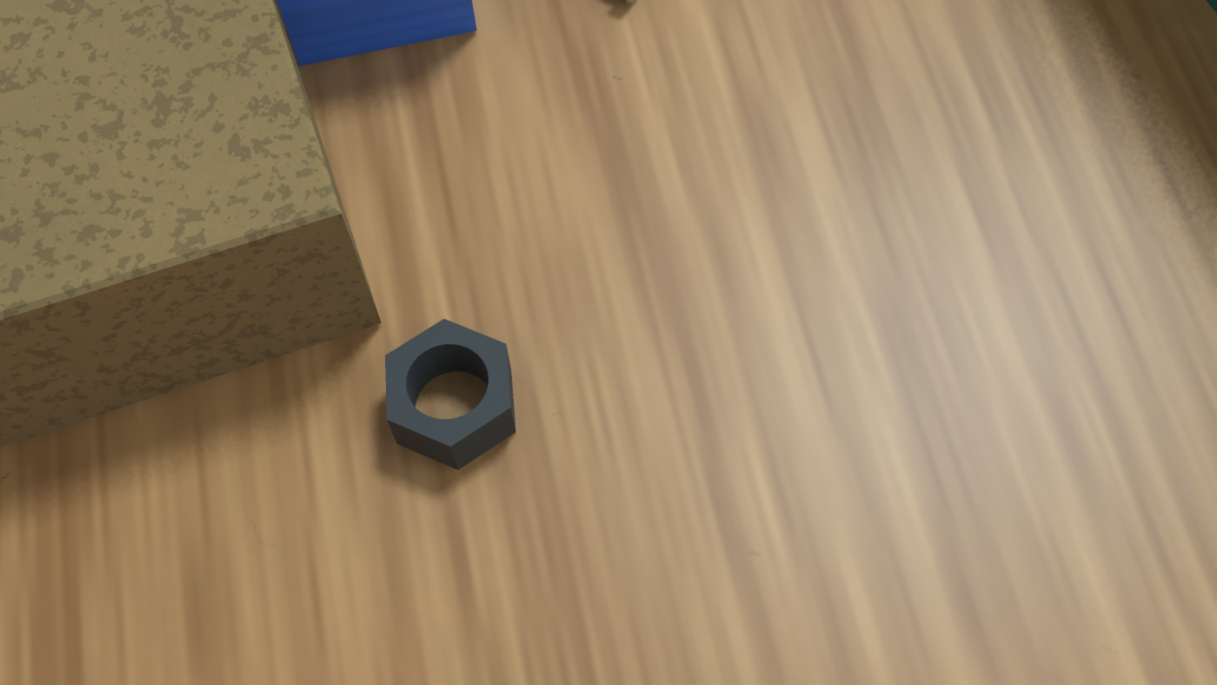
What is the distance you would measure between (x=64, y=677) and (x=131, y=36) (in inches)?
3.87

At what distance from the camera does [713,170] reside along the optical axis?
0.809 ft

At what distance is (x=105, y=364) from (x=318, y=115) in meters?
0.064

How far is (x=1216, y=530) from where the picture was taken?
0.215m

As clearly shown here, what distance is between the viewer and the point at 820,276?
23.7 cm

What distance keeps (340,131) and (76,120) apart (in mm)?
53

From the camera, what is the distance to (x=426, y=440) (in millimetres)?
216

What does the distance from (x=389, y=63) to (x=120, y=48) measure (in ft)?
0.183

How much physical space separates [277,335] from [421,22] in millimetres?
67

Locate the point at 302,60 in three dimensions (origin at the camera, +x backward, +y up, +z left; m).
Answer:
(-0.257, 0.052, 0.056)

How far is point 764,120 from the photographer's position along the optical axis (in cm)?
25.1

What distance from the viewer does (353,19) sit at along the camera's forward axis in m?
0.250

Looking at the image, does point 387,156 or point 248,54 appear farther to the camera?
point 387,156

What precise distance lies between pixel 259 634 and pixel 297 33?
107 mm

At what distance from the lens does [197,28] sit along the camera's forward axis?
0.217 meters

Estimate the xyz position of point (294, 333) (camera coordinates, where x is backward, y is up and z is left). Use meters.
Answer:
(-0.226, 0.001, 0.051)

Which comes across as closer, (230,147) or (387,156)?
(230,147)

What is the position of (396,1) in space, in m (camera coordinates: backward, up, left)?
(-0.249, 0.061, 0.038)

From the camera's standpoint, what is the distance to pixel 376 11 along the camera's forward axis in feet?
0.819

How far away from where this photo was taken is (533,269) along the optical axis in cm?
23.8
